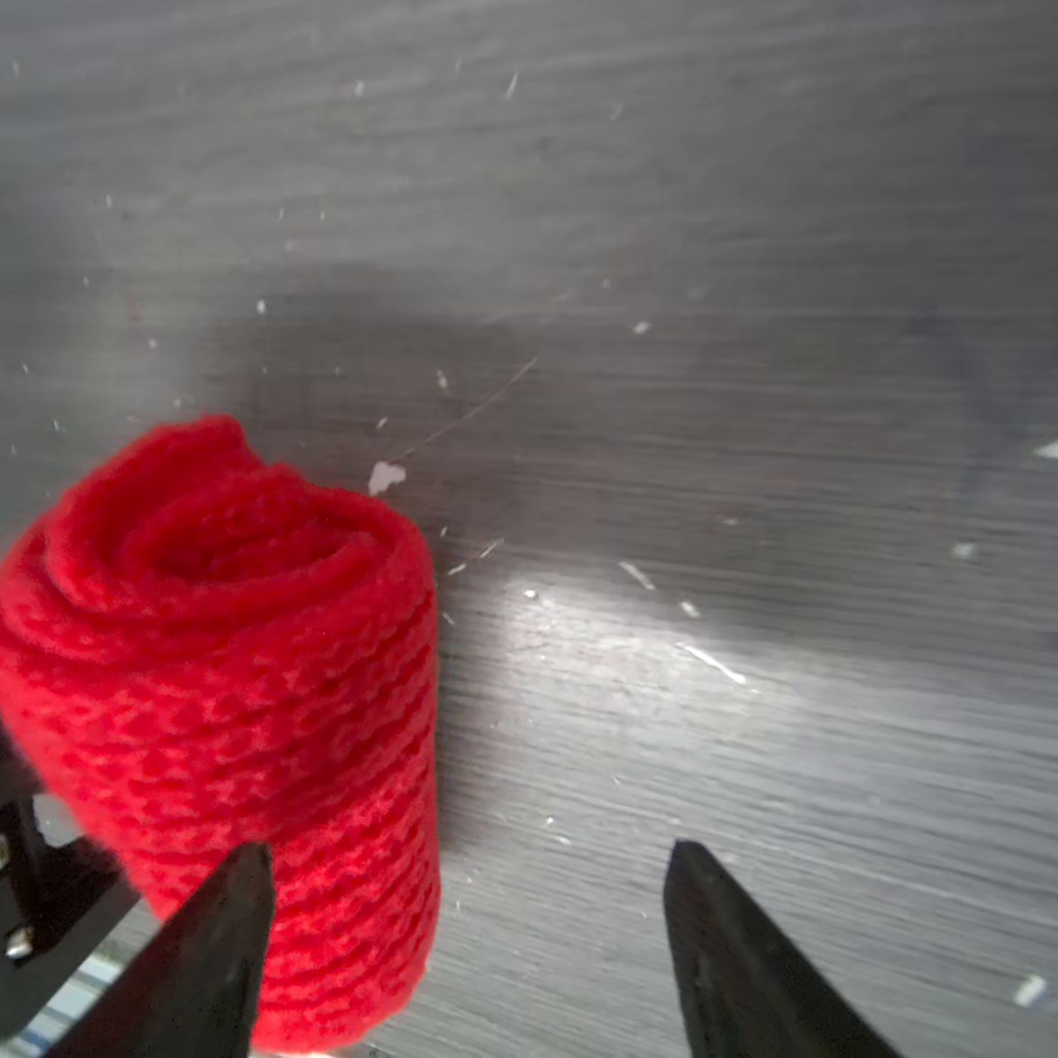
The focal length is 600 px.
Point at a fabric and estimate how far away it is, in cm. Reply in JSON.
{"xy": [206, 630], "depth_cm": 9.5}
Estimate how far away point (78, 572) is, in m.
0.094
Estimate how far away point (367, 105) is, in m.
0.126
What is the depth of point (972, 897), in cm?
13.0
